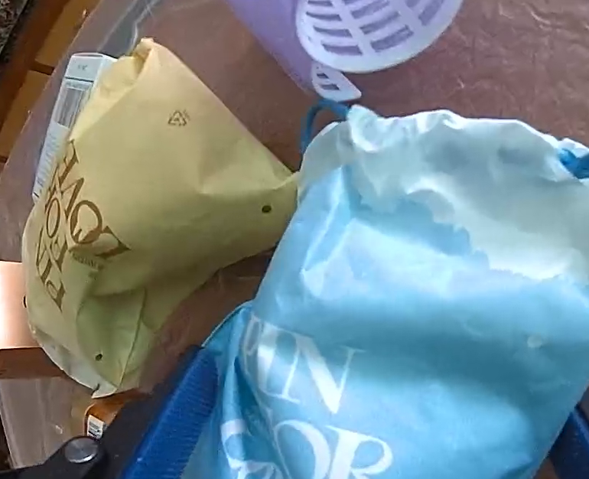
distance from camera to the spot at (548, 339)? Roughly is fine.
Around 7 cm
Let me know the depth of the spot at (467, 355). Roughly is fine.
Around 7 cm
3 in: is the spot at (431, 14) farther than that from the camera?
Yes
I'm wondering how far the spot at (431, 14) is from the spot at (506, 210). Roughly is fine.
Around 8 cm
